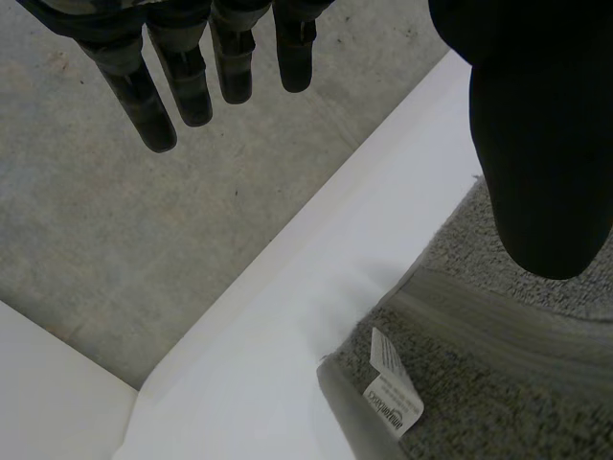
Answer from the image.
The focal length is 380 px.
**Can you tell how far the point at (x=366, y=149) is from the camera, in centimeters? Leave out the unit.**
62.3

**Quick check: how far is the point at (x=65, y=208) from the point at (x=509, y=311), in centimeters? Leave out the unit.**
60.8

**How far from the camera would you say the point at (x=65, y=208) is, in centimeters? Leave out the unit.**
56.8

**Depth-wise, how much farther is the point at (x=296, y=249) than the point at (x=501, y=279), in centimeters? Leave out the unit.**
29.7

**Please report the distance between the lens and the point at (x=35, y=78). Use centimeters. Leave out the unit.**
53.3

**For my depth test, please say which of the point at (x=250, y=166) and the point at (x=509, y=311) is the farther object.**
point at (x=250, y=166)

